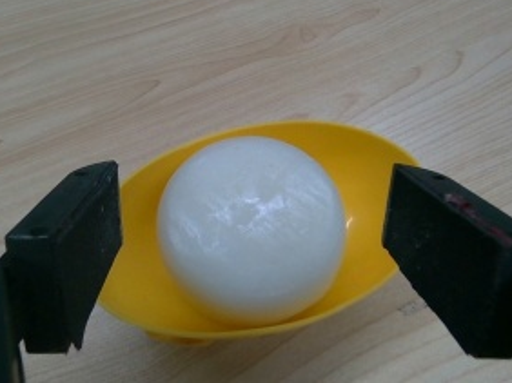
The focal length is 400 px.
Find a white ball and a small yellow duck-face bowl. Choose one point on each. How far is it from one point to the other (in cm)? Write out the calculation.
White ball: at (253, 215), depth ~ 12.9 cm
Small yellow duck-face bowl: at (142, 296), depth ~ 14.1 cm
Offset in the image plane ~ 4.9 cm
Depth offset = 14.1 - 12.9 = 1.2 cm
Straight-line distance = sqrt(offset in the image plane**2 + depth offset**2) = sqrt(4.9**2 + 1.2**2) = 5.0 cm
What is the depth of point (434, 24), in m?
0.267
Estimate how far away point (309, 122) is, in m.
0.160
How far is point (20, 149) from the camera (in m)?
0.222
